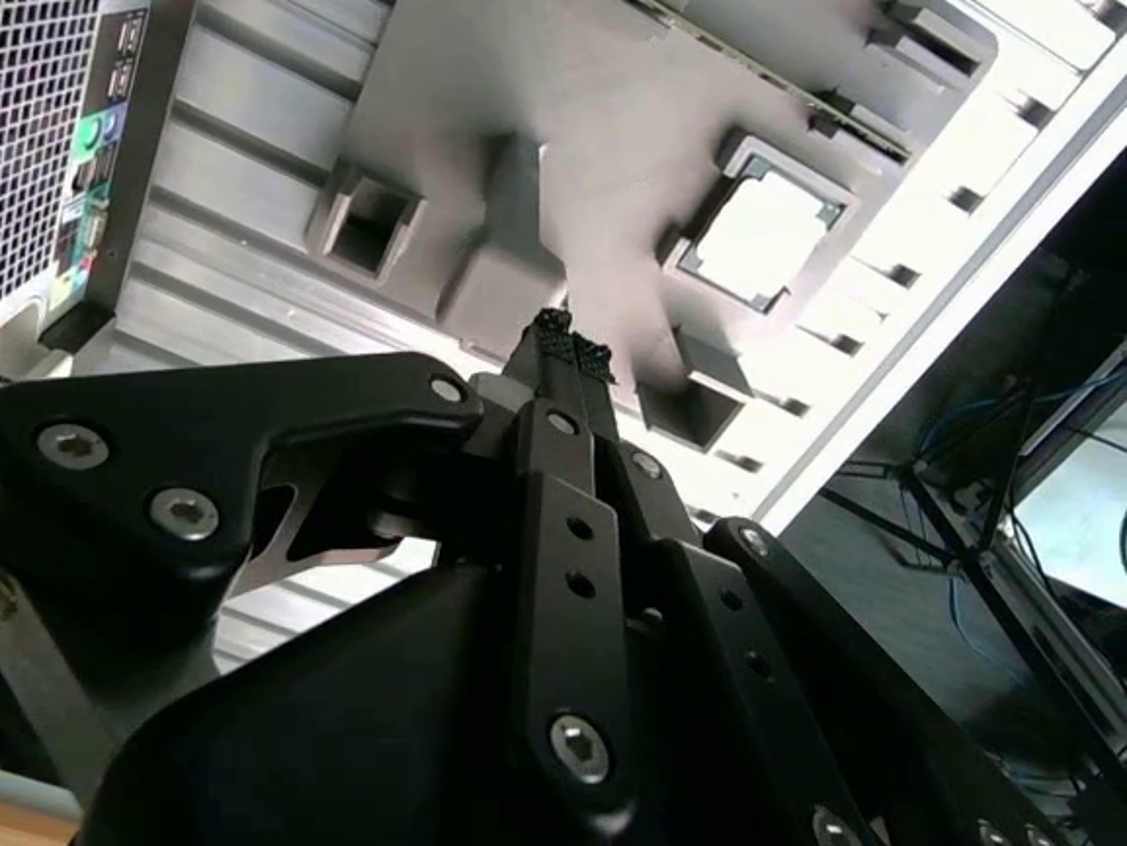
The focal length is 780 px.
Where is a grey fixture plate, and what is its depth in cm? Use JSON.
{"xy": [495, 51], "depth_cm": 30.3}
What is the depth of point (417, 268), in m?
0.354
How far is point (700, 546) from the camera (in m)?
0.112
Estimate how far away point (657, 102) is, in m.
0.311
